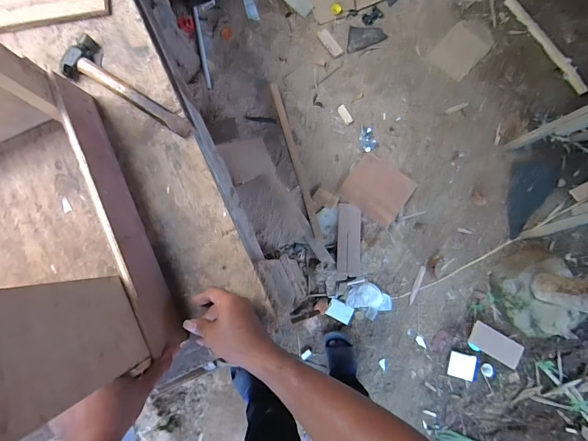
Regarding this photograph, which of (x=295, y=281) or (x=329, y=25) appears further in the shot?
(x=329, y=25)

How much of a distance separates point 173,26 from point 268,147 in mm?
541

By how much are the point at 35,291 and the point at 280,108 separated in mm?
1198

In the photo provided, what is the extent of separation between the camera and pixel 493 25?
131.7 cm

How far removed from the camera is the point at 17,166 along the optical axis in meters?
0.547

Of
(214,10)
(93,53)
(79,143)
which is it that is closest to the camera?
(79,143)

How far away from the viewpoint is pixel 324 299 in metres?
1.278

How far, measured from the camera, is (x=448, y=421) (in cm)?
117.4

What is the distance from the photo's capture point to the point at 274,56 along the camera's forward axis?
1.375 m

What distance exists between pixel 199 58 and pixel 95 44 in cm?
85.5

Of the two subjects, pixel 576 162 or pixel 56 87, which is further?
pixel 576 162

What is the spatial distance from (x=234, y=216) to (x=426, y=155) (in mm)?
969

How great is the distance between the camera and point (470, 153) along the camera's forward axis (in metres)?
1.236

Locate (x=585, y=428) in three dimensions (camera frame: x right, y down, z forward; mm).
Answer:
(1020, 727, 1117)

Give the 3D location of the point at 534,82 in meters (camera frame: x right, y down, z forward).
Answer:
(0.980, -0.562, 1.267)

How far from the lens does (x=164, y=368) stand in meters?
0.416

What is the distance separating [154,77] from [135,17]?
0.128 metres

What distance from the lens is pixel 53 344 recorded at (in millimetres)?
291

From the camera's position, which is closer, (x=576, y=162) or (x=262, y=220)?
(x=262, y=220)

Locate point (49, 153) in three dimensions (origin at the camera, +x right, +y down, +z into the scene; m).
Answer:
(-0.430, -0.117, 0.550)

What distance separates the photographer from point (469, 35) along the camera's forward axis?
1313mm

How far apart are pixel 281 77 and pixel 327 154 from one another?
407mm

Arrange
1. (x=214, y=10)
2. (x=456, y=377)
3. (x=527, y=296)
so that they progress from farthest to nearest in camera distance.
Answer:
(x=214, y=10), (x=456, y=377), (x=527, y=296)
